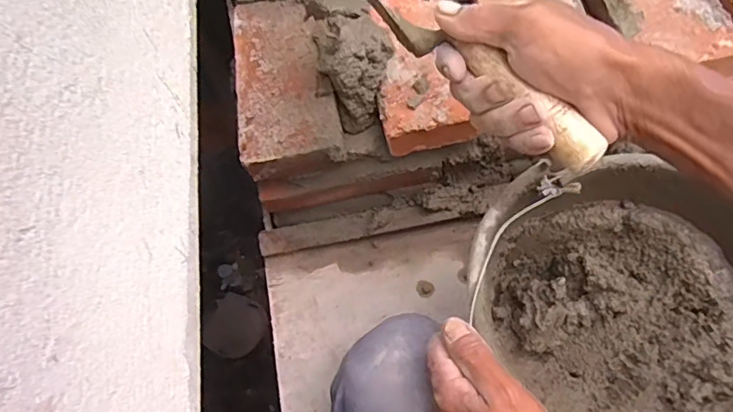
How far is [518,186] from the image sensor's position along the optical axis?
1.408 feet

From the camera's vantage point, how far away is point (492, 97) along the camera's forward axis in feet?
1.111

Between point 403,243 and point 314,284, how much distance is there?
11.1 centimetres

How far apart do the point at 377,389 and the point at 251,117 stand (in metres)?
0.281

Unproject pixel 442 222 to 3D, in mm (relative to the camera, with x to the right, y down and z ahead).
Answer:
(88, 19, 595)

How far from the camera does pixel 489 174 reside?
22.49 inches

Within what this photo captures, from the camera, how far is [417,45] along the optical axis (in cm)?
36.6

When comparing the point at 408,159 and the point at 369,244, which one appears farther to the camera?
the point at 369,244

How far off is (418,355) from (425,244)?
18.9cm

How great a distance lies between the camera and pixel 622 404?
1.392ft

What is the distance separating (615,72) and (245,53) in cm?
36.8

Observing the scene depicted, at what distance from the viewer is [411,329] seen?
44.5 centimetres

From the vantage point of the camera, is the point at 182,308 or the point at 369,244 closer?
the point at 182,308

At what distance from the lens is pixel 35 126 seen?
0.198 m

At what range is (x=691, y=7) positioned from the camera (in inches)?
19.52

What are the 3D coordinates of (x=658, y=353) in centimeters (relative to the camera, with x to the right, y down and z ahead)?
(25.0, 12.7, 43.6)

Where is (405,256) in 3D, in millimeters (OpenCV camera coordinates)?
(45, 58, 588)

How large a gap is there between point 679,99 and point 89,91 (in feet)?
1.035

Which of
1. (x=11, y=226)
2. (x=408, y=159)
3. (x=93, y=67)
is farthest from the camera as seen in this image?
(x=408, y=159)

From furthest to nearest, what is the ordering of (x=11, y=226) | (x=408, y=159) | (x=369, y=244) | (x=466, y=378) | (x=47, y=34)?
(x=369, y=244), (x=408, y=159), (x=466, y=378), (x=47, y=34), (x=11, y=226)

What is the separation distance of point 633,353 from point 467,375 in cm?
18.0

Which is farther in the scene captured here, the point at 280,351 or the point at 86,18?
the point at 280,351

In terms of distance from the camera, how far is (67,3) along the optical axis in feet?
0.783
